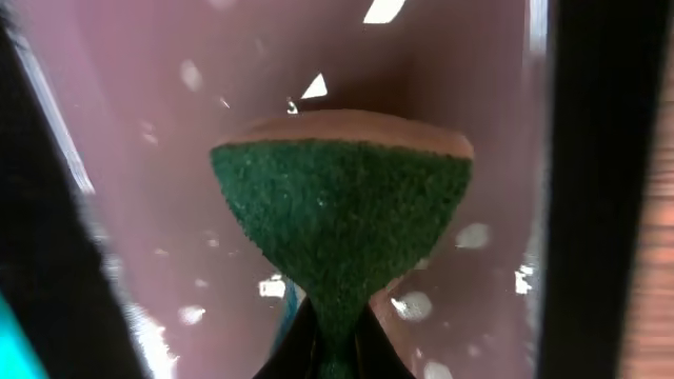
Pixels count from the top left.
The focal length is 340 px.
(1) So how much further back is the point at [487, 138] than the point at [328, 239], then? I need it in m.
Solution: Approx. 0.04 meters.
(2) Checking: how far is the point at [102, 36] from my camera right now? I need it in m.
Solution: Approx. 0.11 meters.
(3) Does the point at [495, 48] appear closer to the camera than the point at [85, 255] in this picture?
Solution: Yes.
(4) If you measured straight from the point at [85, 255] to the point at [487, 138] with a ruler, what would you get? I need it in m.
Solution: Approx. 0.16 meters.
(5) Checking: how far is the point at [71, 334] from my camera right now? I need it in m.
Solution: Approx. 0.13 meters.
